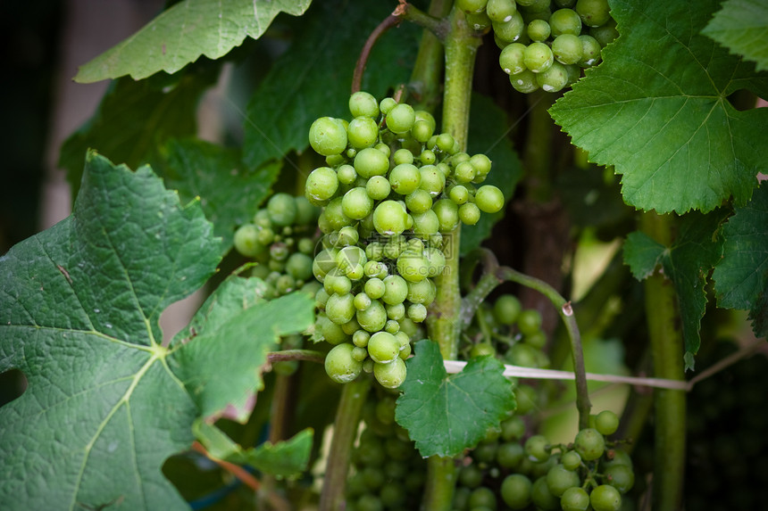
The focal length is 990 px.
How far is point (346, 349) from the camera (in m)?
0.40
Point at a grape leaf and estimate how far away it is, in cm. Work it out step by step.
Position in the image: (500, 159)
Edge pixels: (475, 248), (495, 103)
Span in pixels = sqrt((495 - 475)^2 + (248 - 103)^2) = 146 px
True span ≈ 7.8 cm
Depth = focal length * true span / span in pixels = 990 * 7.8 / 146 = 52.9 cm
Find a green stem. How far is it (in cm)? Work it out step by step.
Position in the image: (448, 278)
Edge pixels: (438, 510), (459, 11)
Span in pixels = sqrt((459 - 438)^2 + (510 - 11)^2) = 499 px
True span ≈ 21.8 cm
Depth = focal length * true span / span in pixels = 990 * 21.8 / 499 = 43.3 cm
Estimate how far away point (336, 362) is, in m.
0.40
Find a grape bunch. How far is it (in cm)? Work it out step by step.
Position in the image: (386, 230)
Edge pixels: (351, 380), (404, 104)
Span in pixels = sqrt((404 - 351)^2 + (380 - 104)^2) = 281 px
True span ≈ 11.4 cm
Depth = focal length * true span / span in pixels = 990 * 11.4 / 281 = 40.2 cm
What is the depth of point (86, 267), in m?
0.42
